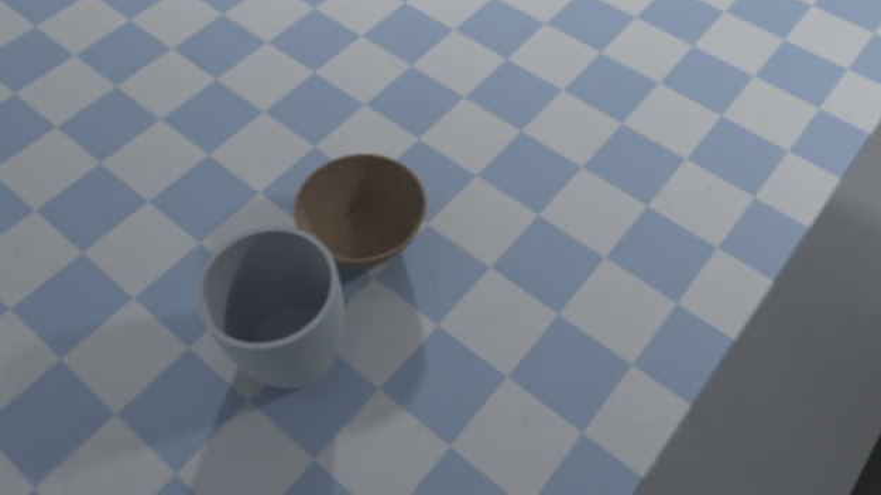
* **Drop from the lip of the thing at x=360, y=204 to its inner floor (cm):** 3.8
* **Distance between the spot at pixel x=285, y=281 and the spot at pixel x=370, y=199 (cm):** 8.9
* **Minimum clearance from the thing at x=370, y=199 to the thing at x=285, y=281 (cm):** 0.9
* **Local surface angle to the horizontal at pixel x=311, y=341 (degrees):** 89
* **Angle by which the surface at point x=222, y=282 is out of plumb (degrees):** 2
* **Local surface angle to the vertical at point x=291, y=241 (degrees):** 1
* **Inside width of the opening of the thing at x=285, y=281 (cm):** 7.0
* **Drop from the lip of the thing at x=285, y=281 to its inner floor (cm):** 7.8
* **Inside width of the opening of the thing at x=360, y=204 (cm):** 8.2
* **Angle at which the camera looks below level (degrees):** 58
